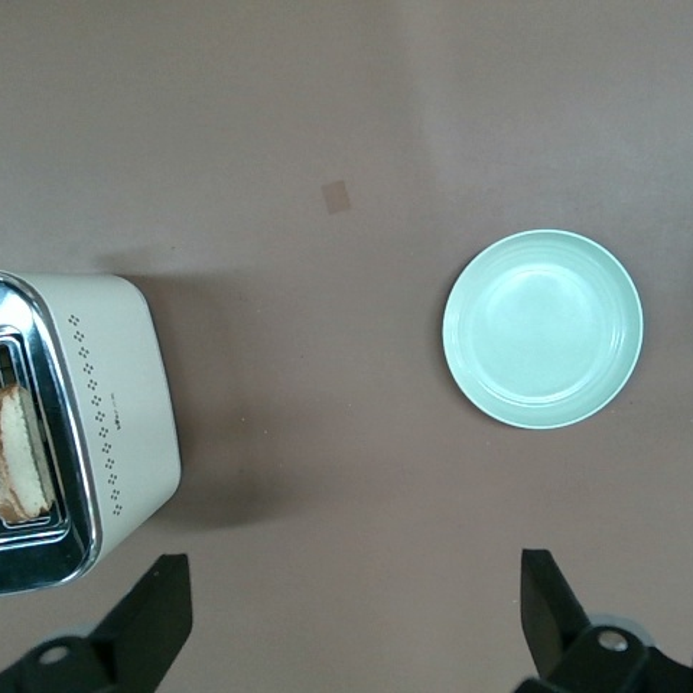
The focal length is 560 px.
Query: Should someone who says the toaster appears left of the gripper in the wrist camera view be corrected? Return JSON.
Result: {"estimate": "no"}
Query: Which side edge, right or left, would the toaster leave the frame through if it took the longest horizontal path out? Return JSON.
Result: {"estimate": "right"}
